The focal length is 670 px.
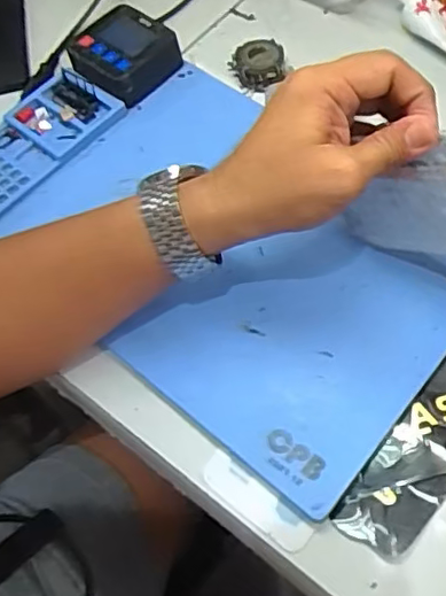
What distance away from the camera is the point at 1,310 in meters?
0.39

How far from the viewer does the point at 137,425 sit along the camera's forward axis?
1.383 feet

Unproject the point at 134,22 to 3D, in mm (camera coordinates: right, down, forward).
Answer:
(-71, -221, 532)

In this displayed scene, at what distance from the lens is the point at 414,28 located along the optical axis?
0.52m

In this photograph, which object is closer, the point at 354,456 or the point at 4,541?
the point at 354,456

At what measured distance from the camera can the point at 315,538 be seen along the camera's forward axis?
14.75 inches

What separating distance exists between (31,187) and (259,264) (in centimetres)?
18.9

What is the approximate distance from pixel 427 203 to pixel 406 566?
20.0 centimetres

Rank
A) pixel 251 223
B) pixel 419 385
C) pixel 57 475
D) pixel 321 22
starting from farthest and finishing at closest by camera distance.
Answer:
1. pixel 57 475
2. pixel 321 22
3. pixel 419 385
4. pixel 251 223

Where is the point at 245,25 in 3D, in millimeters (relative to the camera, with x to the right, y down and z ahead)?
(20, -240, 578)

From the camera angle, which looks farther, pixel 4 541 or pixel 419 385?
pixel 4 541

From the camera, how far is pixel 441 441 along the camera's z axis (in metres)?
0.39

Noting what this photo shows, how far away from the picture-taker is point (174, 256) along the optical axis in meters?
0.38

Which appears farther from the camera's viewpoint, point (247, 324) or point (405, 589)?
point (247, 324)

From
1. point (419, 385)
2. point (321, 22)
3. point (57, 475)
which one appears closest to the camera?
point (419, 385)

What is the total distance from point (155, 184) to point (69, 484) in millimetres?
342

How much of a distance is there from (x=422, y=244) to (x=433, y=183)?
0.164ft

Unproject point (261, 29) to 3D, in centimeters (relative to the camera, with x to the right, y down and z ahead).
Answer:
(3.4, -23.5, 57.2)

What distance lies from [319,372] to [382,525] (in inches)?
3.68

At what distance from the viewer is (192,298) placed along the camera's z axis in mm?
449

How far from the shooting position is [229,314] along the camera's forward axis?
17.22 inches

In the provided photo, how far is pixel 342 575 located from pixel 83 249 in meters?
0.23

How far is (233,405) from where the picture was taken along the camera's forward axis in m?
0.41
